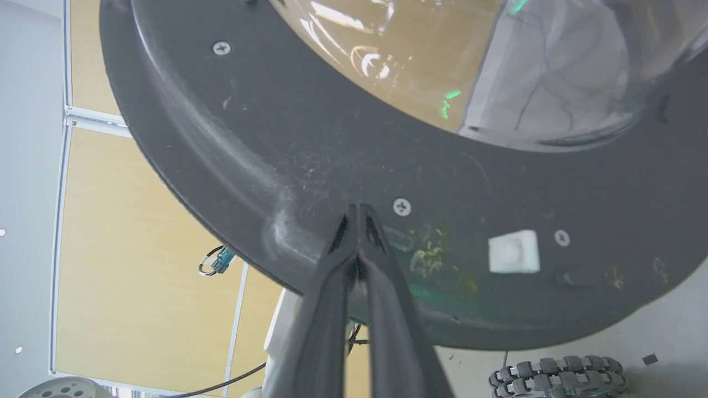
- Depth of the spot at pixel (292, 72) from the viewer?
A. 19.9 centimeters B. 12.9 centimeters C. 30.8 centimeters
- B
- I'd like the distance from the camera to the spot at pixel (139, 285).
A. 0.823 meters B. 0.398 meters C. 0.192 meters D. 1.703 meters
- A
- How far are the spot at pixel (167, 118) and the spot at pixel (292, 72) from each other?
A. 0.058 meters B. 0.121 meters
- A
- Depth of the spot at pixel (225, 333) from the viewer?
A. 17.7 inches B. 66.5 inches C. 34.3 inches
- C
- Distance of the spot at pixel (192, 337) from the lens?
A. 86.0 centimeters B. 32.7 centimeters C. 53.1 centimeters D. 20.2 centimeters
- A
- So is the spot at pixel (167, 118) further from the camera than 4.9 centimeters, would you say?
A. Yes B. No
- A
